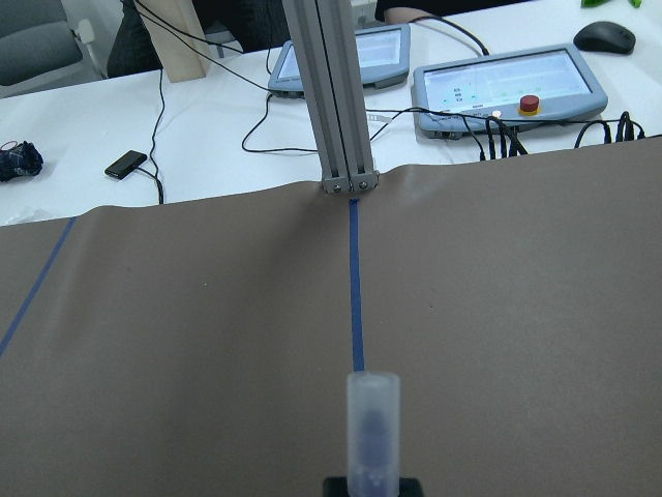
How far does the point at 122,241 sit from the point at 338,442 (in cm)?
39.8

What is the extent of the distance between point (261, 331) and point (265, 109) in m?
0.646

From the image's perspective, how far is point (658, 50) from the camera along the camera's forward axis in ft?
2.906

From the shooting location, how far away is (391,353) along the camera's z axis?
438 mm

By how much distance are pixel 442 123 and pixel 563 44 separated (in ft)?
1.058

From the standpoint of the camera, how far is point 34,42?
207.6cm

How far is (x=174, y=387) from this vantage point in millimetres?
456

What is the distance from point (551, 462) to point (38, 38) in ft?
8.166

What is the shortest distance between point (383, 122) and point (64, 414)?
683 mm

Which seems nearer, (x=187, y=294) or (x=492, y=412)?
(x=492, y=412)

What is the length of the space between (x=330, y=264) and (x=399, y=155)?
1.149ft

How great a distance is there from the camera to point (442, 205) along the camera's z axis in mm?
558

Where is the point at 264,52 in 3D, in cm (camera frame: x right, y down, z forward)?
(-16.6, -48.3, 118.5)

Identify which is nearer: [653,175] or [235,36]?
[653,175]

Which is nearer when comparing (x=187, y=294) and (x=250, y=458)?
(x=250, y=458)

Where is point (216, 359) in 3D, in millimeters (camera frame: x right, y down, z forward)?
(-112, 111, 469)

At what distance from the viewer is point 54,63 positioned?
2144mm

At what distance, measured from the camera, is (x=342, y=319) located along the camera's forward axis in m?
0.474

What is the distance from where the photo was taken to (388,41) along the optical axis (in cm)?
104.1

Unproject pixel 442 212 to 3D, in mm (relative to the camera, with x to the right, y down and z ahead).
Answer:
(128, -39, 550)

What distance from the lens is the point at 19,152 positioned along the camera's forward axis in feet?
3.145

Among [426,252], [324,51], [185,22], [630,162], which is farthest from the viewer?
[185,22]

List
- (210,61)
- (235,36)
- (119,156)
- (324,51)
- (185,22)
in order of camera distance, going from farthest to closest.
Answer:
(235,36), (210,61), (185,22), (119,156), (324,51)
